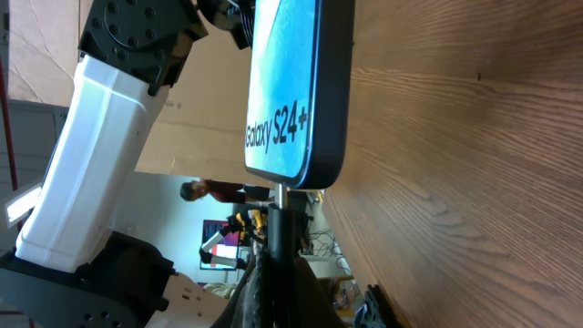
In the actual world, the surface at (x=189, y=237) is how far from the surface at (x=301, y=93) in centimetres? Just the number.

379.3

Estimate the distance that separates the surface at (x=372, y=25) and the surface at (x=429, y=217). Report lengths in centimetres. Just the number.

47.4

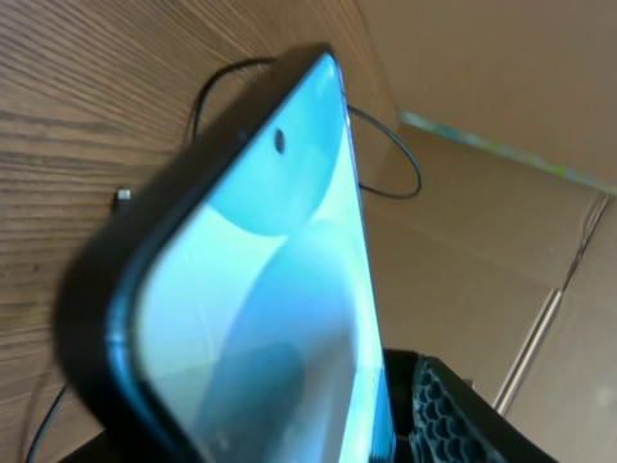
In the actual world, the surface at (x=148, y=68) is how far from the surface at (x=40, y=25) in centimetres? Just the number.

7.7

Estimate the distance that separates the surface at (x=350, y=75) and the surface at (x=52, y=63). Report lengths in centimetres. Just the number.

44.1

